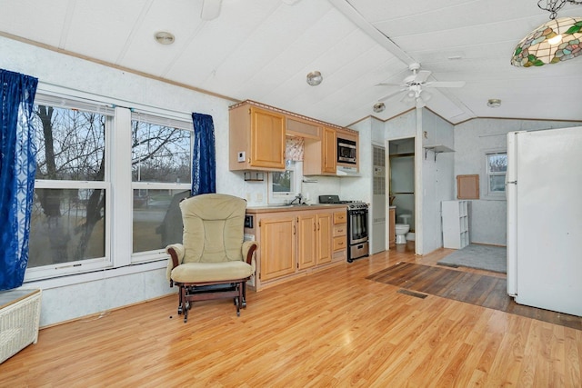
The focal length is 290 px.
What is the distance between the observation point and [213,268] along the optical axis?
269 centimetres

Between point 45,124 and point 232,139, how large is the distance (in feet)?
6.05

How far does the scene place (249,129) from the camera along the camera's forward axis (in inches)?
140

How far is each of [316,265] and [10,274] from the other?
3186 mm

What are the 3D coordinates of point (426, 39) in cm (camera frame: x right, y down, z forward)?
(141, -160, 300)

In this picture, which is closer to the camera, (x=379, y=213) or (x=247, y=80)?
(x=247, y=80)

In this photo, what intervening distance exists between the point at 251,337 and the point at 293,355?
420mm

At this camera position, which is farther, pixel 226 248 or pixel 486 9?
pixel 226 248

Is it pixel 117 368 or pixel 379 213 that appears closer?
pixel 117 368

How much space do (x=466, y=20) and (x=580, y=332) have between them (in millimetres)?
2803

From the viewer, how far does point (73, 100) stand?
2.61 m

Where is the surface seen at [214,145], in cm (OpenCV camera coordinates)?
(-94, -59, 352)

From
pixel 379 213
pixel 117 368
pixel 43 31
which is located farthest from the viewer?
pixel 379 213

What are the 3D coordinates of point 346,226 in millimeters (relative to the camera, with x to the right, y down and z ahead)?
(897, 534, 4707)

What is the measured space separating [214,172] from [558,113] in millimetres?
5841

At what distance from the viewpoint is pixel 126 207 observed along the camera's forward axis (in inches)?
116

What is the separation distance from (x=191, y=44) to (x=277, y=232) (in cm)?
220

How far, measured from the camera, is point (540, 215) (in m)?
2.83

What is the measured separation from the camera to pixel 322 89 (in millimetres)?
3980

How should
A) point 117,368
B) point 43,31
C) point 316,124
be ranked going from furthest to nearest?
point 316,124 → point 43,31 → point 117,368

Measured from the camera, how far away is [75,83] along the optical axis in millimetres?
2600

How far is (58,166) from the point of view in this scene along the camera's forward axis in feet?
8.60

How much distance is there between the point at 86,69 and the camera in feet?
8.73
